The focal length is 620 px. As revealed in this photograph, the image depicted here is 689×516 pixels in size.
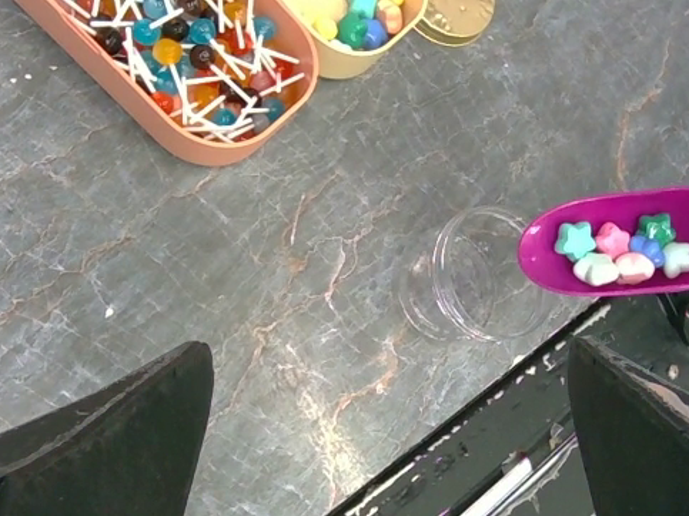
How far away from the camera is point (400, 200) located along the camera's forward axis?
413 mm

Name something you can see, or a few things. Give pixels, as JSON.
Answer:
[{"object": "small clear jar", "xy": [475, 277]}]

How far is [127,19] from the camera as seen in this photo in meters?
0.35

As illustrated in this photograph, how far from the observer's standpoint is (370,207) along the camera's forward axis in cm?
40.3

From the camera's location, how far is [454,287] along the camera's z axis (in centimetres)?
41.5

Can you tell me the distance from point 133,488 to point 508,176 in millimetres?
393

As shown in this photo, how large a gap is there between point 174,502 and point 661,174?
1.691 ft

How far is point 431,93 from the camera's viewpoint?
17.30 inches

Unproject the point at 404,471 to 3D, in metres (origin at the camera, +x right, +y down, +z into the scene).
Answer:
(0.038, 0.132, 0.376)

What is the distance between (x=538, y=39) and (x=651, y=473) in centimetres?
46.2

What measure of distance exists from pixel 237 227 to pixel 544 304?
0.23 meters

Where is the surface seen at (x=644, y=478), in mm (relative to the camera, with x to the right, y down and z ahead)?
(50, 37, 98)

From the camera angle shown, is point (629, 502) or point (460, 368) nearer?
point (629, 502)

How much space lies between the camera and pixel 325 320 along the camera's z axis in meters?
0.38

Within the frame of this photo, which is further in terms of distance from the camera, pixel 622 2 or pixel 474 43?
pixel 622 2

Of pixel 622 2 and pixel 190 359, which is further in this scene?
pixel 622 2

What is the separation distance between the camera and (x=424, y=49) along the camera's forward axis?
44.5 cm

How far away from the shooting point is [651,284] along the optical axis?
327 millimetres
